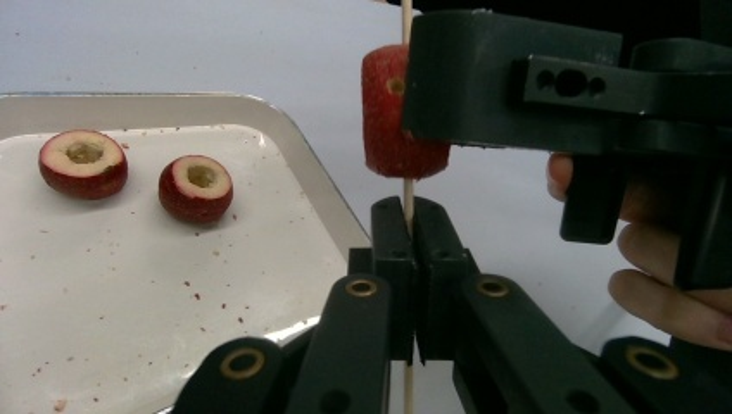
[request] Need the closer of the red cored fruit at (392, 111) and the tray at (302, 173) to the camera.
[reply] red cored fruit
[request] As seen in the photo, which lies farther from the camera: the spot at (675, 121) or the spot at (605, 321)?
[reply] spot at (605, 321)
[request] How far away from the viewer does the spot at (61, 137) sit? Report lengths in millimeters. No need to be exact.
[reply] 151
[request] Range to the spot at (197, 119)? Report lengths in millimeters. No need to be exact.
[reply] 211
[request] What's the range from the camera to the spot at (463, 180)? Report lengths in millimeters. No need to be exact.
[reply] 297
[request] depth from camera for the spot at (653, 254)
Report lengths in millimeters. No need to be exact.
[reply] 120
